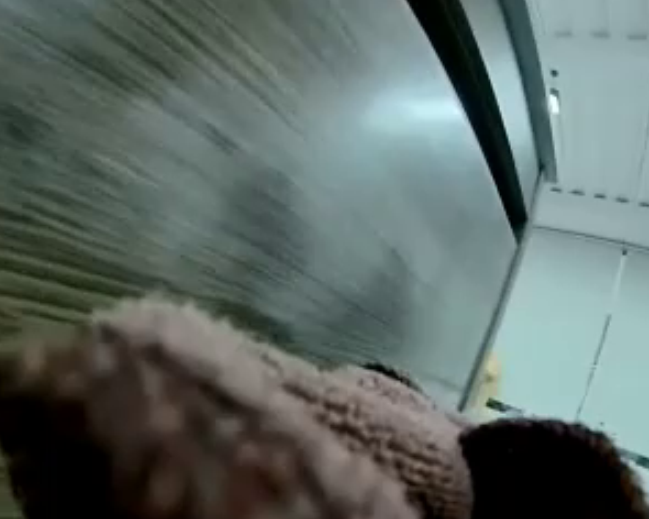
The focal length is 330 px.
Is the distance from the camera to the point at (630,100) smaller than the distance from the camera to the point at (632,163)? (yes/no)
Answer: Yes
Range to the point at (603,95) in m?
Answer: Approximately 1.99 m
Need depth of the point at (566,284) from the camera. (in m)
Answer: Approximately 3.05 m
Camera distance of the point at (540,135) in m?
Answer: Approximately 0.22 m
Does the point at (568,258) fall at a range of less than 7 m from the camera? (yes/no)
Answer: Yes
Please compute the straight-line distance between the point at (509,372) and the point at (568,258). (in m)
Answer: Approximately 1.46 m
Depth of the point at (509,372) from the viewer in m?
Answer: Approximately 3.04 m
